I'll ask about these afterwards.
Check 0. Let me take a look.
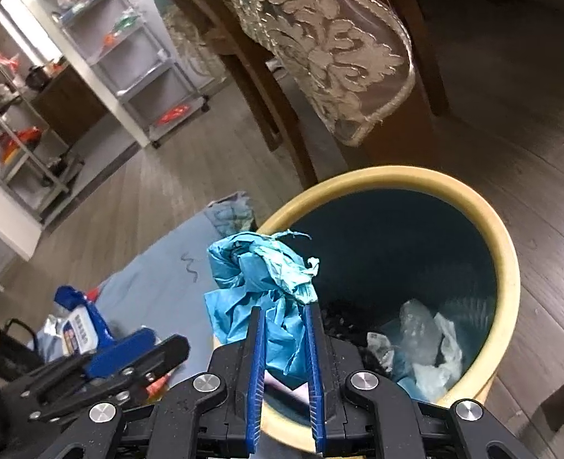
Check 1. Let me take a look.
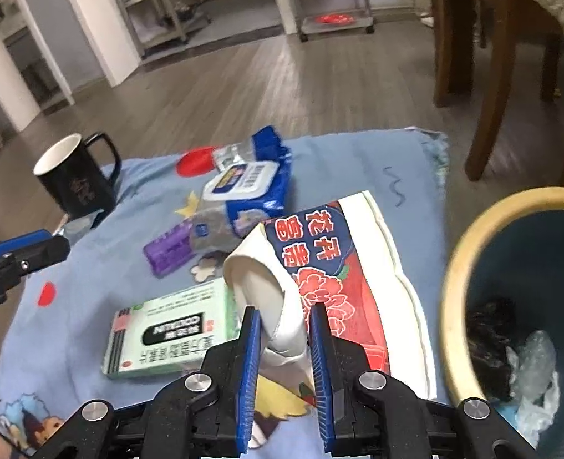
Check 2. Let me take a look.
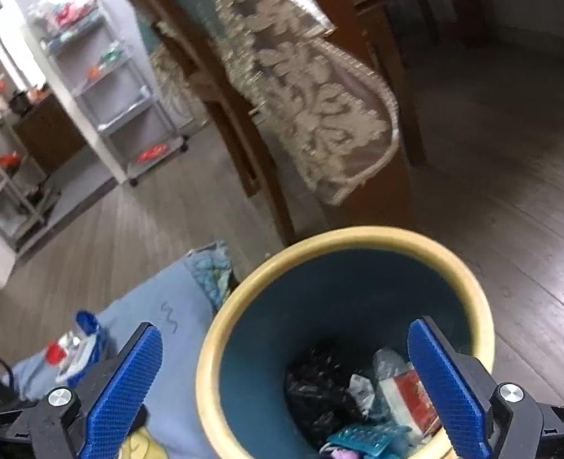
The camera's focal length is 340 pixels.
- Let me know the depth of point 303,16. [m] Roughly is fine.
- Somewhere near 0.22 m.
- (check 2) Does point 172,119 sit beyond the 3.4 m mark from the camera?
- no
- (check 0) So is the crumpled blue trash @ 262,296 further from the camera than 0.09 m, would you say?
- yes
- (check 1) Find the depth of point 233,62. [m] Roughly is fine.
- Around 1.42 m.
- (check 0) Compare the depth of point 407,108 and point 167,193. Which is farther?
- Point 167,193 is further.
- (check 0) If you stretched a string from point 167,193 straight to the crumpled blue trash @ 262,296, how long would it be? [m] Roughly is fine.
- Best guess: 1.14 m.
